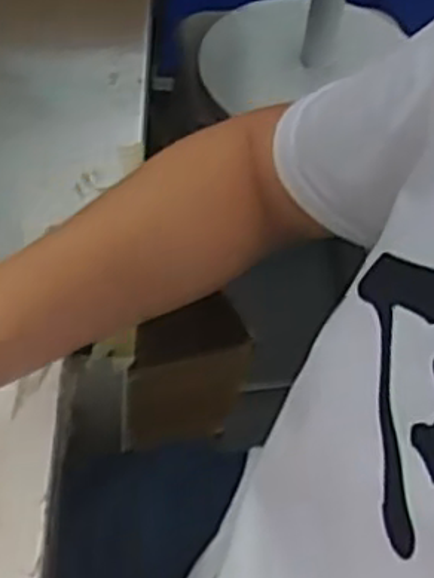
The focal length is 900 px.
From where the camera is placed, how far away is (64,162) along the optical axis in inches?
23.15

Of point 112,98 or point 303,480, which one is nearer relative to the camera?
point 303,480

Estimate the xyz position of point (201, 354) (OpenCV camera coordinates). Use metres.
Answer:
(-0.014, 0.058, 0.830)

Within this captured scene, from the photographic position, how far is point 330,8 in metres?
1.058

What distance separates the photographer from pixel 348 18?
1061mm

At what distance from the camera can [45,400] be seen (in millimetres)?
495

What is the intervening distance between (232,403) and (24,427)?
0.432 metres

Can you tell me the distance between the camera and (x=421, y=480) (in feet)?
0.994

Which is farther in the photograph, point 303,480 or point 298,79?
point 298,79

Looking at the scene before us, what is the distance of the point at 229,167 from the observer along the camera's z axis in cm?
48.4

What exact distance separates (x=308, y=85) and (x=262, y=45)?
3.24 inches

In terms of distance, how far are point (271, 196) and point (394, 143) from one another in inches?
5.05

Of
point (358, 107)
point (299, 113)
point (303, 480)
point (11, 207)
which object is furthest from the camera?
point (11, 207)

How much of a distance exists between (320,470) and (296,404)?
3.3cm

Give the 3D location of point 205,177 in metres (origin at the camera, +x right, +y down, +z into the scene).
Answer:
(-0.006, -0.060, 0.481)

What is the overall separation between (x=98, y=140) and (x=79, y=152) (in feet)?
0.056

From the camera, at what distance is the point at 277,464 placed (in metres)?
0.378

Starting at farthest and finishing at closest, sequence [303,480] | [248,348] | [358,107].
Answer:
[248,348]
[358,107]
[303,480]

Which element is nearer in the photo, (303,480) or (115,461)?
(303,480)

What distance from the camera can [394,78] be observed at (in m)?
0.384

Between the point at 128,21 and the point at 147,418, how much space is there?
0.370 m

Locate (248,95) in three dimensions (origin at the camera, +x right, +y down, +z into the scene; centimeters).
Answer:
(3.9, -23.2, 105.9)

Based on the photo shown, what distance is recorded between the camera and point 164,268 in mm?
468
